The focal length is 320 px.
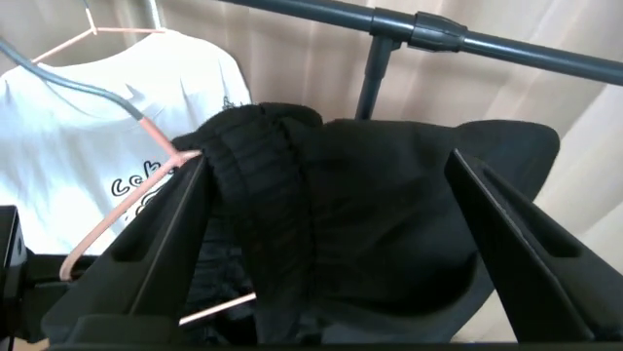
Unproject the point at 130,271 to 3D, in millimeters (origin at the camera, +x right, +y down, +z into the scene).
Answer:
(-50, 27, 89)

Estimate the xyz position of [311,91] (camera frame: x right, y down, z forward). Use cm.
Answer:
(0.5, -16.9, 64.1)

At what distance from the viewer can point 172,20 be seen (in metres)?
0.571

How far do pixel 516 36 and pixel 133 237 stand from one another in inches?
23.44

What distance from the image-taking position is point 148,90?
511 mm

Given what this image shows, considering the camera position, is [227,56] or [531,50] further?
[227,56]

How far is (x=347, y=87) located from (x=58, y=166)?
48.5 cm

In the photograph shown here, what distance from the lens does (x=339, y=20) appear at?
13.03 inches

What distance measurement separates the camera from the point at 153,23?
1.904 ft

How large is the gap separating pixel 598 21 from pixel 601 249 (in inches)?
21.58

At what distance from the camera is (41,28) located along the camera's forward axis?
24.90 inches

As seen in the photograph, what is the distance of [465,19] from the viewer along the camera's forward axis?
515 mm

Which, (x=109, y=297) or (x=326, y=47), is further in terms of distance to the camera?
(x=326, y=47)

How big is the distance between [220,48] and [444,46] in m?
0.430

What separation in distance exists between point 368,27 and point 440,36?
72mm

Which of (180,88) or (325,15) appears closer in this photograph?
(325,15)

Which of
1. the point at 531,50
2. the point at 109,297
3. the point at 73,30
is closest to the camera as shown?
the point at 109,297

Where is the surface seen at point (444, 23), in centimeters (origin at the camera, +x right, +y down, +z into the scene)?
(13.2, -14.7, 30.7)

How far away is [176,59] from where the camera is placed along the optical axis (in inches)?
20.61

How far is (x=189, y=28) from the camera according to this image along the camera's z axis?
0.580 m

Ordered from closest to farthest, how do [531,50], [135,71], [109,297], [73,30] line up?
[109,297] → [531,50] → [135,71] → [73,30]

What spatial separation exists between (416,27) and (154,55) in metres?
0.396

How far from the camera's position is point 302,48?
583 mm
